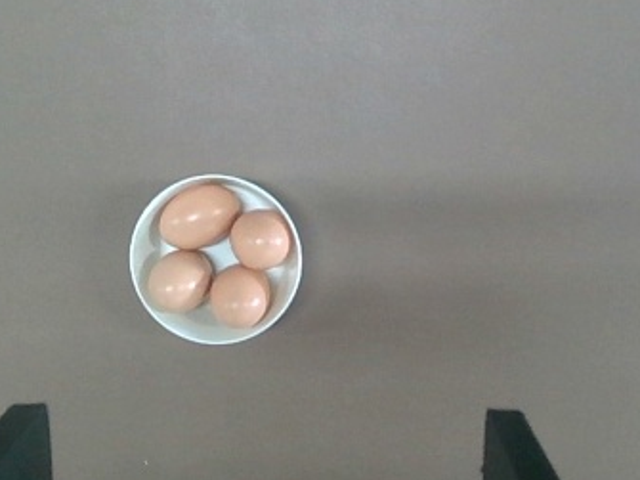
Based on this photo, what's the distance between the orange-brown egg at pixel (262, 230) and the bowl at pixel (197, 326)? Roughly is fine. Reply in plain English.
The distance separating the orange-brown egg at pixel (262, 230) and the bowl at pixel (197, 326) is roughly 84mm.
For the orange-brown egg at pixel (262, 230), is its width over 70mm? (yes/no)
No.
Determine the physical width of the bowl at pixel (197, 326). Roughly is fine. Reply in plain English.
Side to side, the width of the bowl at pixel (197, 326) is about 119mm.
i need the depth for the bowl at pixel (197, 326)
Roughly is fine. Reply in plain English.
The estimated depth of the bowl at pixel (197, 326) from the camera is 517mm.
